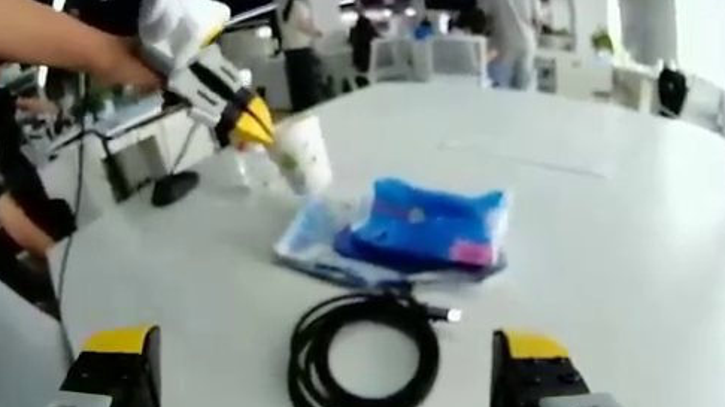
Question: Is the paper cup at (300,157)'s width under 0.024 m? Reply YES or NO.
Answer: NO

Question: How long is the paper cup at (300,157), as best you can tell (m)? Number only.
Answer: 0.092

Question: Give me the depth of the paper cup at (300,157). In m, please. Number only.
Answer: 0.357

